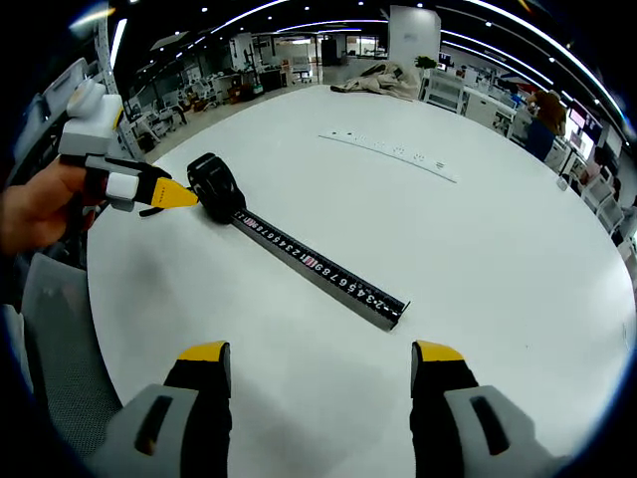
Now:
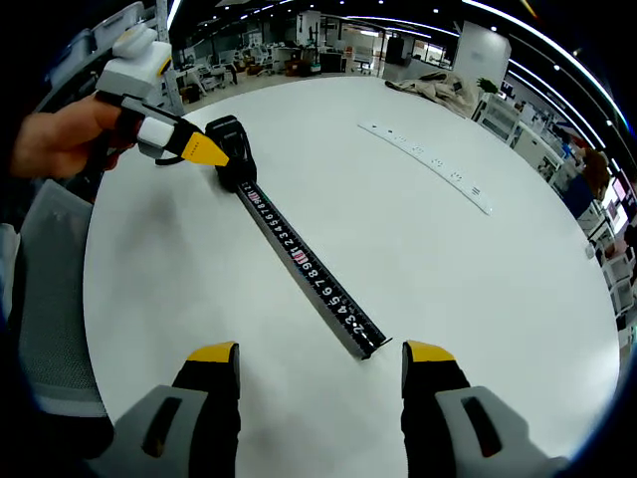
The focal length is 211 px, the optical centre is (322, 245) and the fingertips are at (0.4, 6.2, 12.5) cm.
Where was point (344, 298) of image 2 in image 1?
[359, 283]
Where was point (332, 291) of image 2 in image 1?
[347, 280]
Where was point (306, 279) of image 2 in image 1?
[322, 277]
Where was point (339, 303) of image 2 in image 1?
[356, 288]
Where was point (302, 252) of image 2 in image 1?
[310, 257]
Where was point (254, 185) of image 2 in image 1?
[246, 212]
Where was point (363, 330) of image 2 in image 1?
[384, 304]
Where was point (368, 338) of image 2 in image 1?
[390, 309]
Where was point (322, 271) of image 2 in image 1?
[333, 267]
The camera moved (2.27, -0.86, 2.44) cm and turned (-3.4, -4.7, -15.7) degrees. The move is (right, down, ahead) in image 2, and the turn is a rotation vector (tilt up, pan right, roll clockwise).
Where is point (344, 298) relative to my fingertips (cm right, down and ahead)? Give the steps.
Same point in image 1: (359, 283)
Lens distortion: small
Without the rotation = (359, 283) rotated by (3.4, 4.7, 15.7) degrees = (366, 282)
Disparity in x = 366 − 344 = 22 px
Pixels from centre = 366 − 322 = 44 px
Depth = (focal length × move right − pixels from centre × move ahead) / disparity = (211 × 2.27 − 44 × 2.44) / 22 = (478.97 − 107.36) / 22 = 371.61 / 22 = 16.9 cm
Right of the camera = (x − centre x) × depth / focal length = (344 − 322) × 16.9 / 211 = 1.8 cm
Down from the camera = (y − centre y) × depth / focal length = (298 − 245) × 16.9 / 211 = 4.2 cm
Offset = (right, down, depth) − fingertips = (1.8, 4.2, 16.9) − (0.4, 6.2, 12.5) = (1.4, -2.0, 4.4) cm
Between the fingers? no
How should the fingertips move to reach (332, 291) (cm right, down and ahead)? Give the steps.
Same point in image 1: (347, 280)
Lens distortion: small
Without the rotation = (347, 280) rotated by (3.4, 4.7, 15.7) degrees = (355, 276)
Disparity in x = 355 − 332 = 23 px
Pixels from centre = 355 − 322 = 33 px
Depth = (focal length × move right − pixels from centre × move ahead) / disparity = (211 × 2.27 − 33 × 2.44) / 23 = (478.97 − 80.52) / 23 = 398.45 / 23 = 17.3 cm
Right of the camera = (x − centre x) × depth / focal length = (332 − 322) × 17.3 / 211 = 0.8 cm
Down from the camera = (y − centre y) × depth / focal length = (291 − 245) × 17.3 / 211 = 3.8 cm
Offset = (right, down, depth) − fingertips = (0.8, 3.8, 17.3) − (0.4, 6.2, 12.5) = (0.4, -2.4, 4.8) cm
Between the fingers? no
